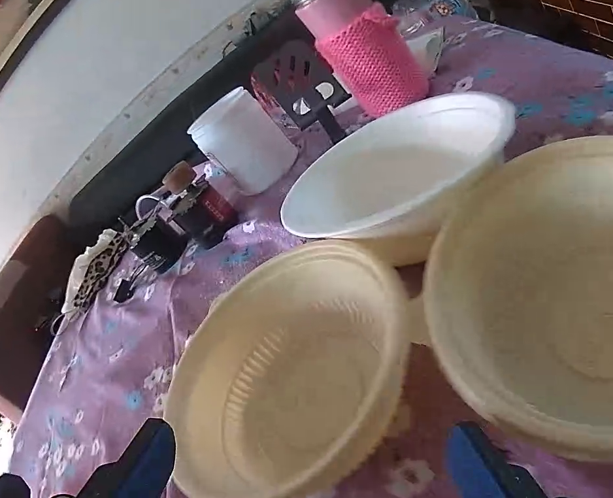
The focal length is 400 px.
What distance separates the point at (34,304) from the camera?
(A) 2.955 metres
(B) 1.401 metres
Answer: B
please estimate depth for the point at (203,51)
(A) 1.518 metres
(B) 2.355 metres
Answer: A
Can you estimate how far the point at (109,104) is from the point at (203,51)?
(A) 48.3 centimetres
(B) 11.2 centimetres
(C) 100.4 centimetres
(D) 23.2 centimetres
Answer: A
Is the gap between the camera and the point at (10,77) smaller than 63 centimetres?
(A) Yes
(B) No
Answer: B
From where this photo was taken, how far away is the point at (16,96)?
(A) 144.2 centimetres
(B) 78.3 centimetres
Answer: A
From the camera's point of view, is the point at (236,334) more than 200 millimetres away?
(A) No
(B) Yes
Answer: B
